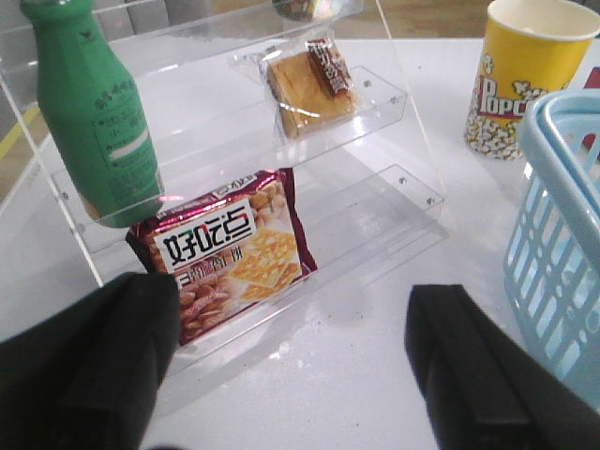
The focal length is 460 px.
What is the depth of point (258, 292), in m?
0.417
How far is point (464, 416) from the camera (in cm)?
7.5
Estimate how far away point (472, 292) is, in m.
0.460
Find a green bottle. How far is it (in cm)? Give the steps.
Position in the image: (88, 97)
Edge pixels: (48, 124), (135, 86)
Size in pixels = sqrt((135 - 48)^2 + (124 - 86)^2) = 95 px
Actual size ≈ 6.4 cm
Depth = focal length * actual size / size in pixels = 460 * 6.4 / 95 = 31.0 cm
